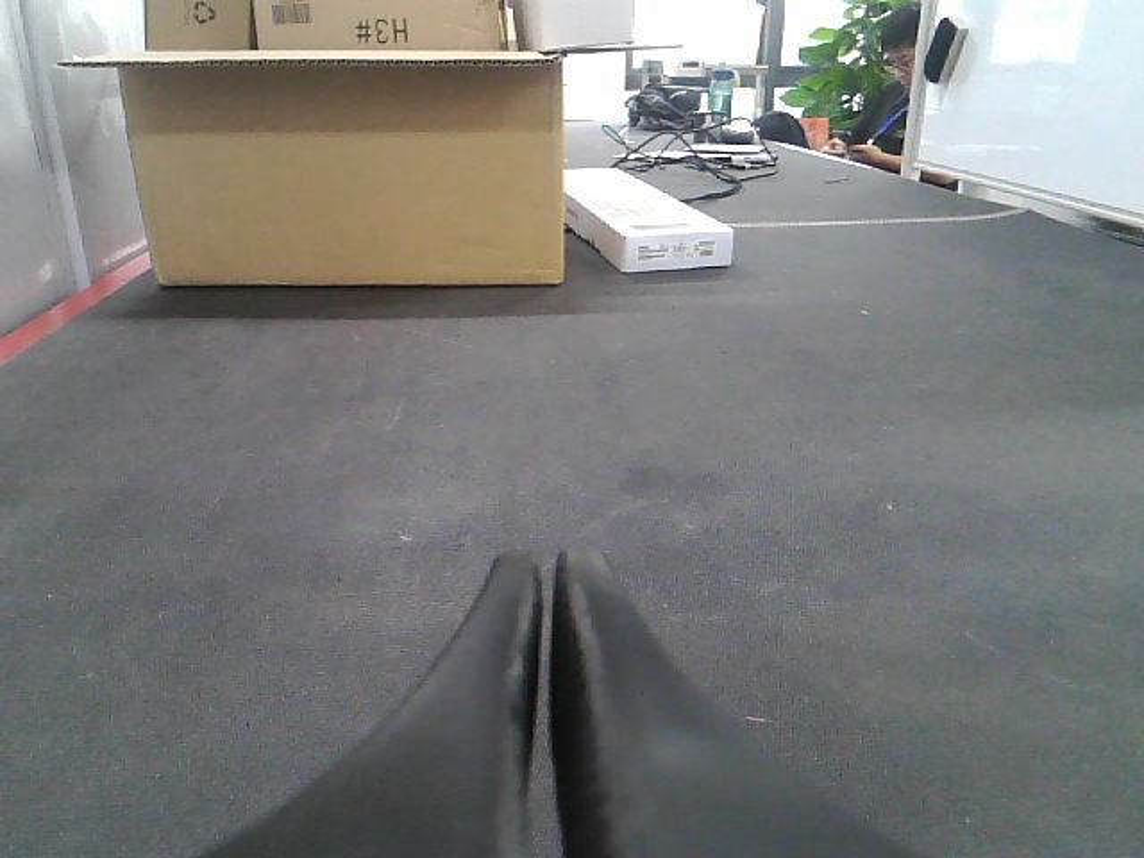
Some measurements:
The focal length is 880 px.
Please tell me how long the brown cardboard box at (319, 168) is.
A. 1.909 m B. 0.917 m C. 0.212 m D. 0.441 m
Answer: D. 0.441 m
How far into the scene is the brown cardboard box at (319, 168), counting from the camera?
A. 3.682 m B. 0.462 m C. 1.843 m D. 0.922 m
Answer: D. 0.922 m
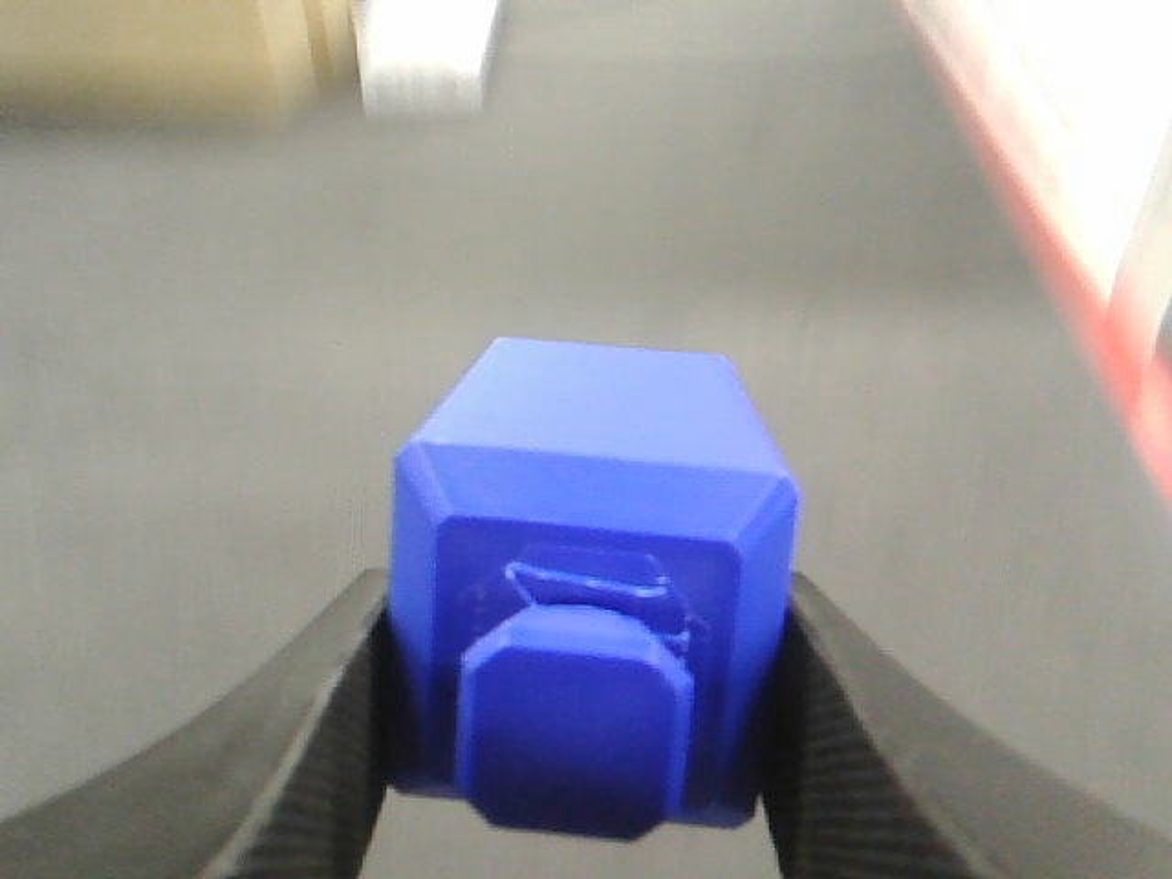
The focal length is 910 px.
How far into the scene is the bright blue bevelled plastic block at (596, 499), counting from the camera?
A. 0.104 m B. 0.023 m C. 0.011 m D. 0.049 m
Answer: A. 0.104 m
